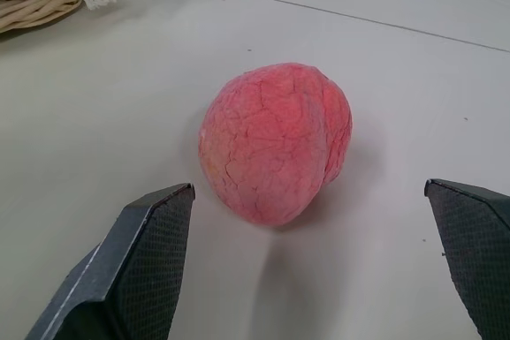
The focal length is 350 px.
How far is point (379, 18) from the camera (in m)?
0.28
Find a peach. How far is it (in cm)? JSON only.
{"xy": [275, 142], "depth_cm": 12.2}
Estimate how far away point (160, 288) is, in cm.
7.4
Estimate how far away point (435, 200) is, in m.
0.10
